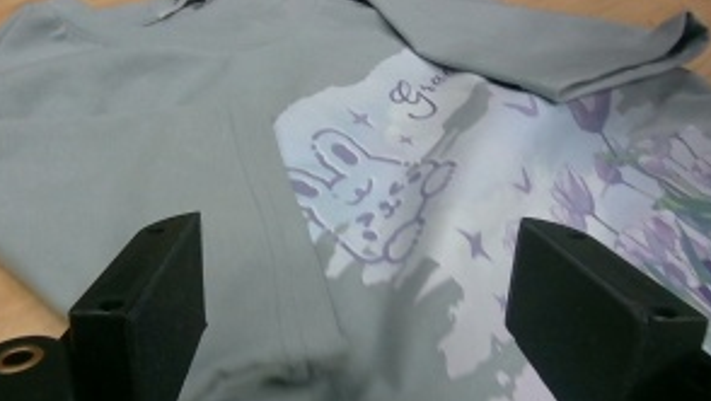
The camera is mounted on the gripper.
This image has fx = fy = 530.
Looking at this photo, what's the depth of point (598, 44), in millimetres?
325 millimetres
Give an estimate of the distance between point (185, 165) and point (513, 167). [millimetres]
133 millimetres
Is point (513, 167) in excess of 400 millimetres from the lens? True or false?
False
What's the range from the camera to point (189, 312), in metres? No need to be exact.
0.09 metres
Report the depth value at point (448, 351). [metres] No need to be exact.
0.16 metres
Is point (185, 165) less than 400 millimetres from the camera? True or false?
True
